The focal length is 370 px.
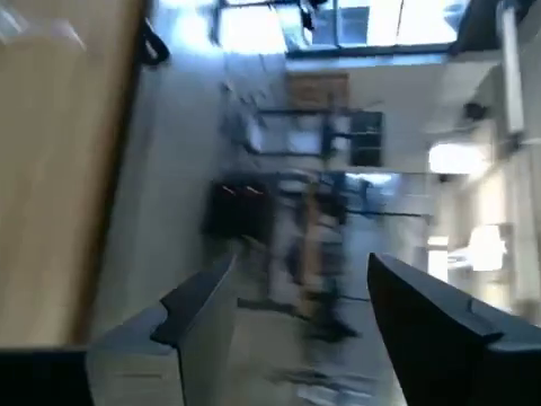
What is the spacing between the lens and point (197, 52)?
292.8cm

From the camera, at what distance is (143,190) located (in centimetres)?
228.2

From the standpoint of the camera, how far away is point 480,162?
431.4cm

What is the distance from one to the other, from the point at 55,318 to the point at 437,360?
1.712ft

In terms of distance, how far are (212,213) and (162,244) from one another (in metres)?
0.764

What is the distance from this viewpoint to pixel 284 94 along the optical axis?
4.776m

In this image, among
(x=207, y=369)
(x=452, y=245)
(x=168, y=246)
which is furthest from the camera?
(x=452, y=245)

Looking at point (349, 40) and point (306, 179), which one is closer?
point (306, 179)

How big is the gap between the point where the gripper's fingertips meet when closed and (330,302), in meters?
3.816

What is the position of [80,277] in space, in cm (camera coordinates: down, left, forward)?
(10.5, 26.7, 51.4)

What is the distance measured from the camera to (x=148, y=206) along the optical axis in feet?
7.704

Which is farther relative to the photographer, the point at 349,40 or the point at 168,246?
the point at 349,40

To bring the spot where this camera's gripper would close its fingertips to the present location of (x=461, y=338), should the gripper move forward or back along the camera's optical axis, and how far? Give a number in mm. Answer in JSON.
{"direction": "back", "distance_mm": 46}

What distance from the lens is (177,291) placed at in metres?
0.079

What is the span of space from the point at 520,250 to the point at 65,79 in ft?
13.419

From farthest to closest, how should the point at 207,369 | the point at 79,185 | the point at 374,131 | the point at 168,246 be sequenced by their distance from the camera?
the point at 374,131 > the point at 168,246 > the point at 79,185 > the point at 207,369

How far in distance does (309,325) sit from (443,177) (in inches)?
93.52

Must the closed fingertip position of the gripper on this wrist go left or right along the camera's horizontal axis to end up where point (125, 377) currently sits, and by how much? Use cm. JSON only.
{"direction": "left", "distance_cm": 2.8}

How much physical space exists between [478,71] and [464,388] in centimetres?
528.3

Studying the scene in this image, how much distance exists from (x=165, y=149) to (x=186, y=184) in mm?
403

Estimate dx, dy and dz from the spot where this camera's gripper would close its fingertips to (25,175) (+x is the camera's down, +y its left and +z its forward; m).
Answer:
(-0.051, 0.294, 0.313)

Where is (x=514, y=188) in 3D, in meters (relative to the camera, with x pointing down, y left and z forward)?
(-0.140, -2.430, 3.599)

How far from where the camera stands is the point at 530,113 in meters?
3.664

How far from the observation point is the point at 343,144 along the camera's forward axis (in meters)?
3.717

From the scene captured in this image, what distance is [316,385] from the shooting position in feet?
11.942

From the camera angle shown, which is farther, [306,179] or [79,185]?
[306,179]

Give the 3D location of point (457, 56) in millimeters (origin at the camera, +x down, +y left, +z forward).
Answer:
(-1786, -2281, 4434)
